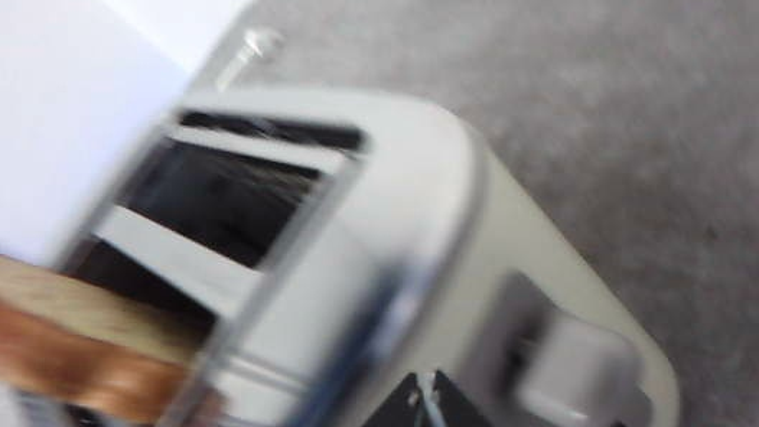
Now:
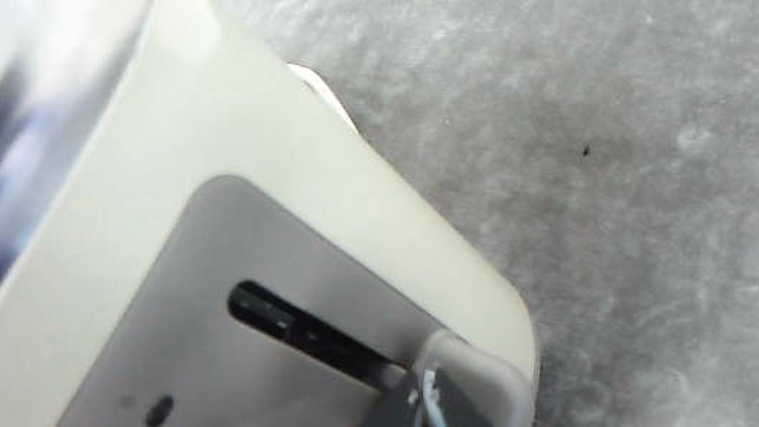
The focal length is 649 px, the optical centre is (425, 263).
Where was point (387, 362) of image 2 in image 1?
hidden
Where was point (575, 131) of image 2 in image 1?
[700, 217]
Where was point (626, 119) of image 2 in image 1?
[746, 208]
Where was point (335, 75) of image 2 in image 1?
hidden
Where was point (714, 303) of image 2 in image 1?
out of view
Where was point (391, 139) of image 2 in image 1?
hidden
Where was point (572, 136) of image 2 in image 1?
[698, 220]
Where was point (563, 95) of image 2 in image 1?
[689, 187]
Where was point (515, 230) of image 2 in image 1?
[650, 295]
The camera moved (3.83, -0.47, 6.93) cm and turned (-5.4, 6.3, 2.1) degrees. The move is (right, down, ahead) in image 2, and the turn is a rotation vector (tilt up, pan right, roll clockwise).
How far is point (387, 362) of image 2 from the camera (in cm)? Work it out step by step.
Same point in image 1: hidden, so can't triangulate
Depth ≈ 14.7 cm
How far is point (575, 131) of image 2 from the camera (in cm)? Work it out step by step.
Same point in image 1: (700, 217)
Lens distortion: small
Without the rotation = (700, 217) rotated by (5.4, -6.3, -2.1) degrees = (619, 149)
Parallax in x = 619 − 575 = 44 px
Pixels from centre = 619 − 425 = 194 px
Depth = (focal length × move right − pixels from centre × move ahead) / parallax = (649 × 3.83 − 194 × 6.93) / 44 = (2485.67 − 1344.42) / 44 = 1141.25 / 44 = 25.9 cm
